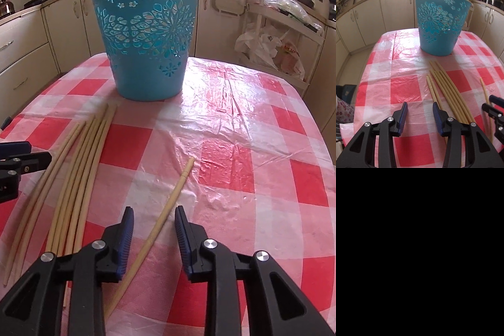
Q1. Which has the lower depth value, the point at column 96, row 71 or the single chopstick @ column 168, row 206?
A1. single chopstick @ column 168, row 206

Q2. Tell me how far into the scene the turquoise plastic basket @ column 146, row 42 sits, measured from the camera. Give it in cm. Just the number.
A2. 14.6

Q3. Compute the depth of the desk @ column 251, row 139 in camera coordinates. Give it in cm. Just the number.
A3. 18.1

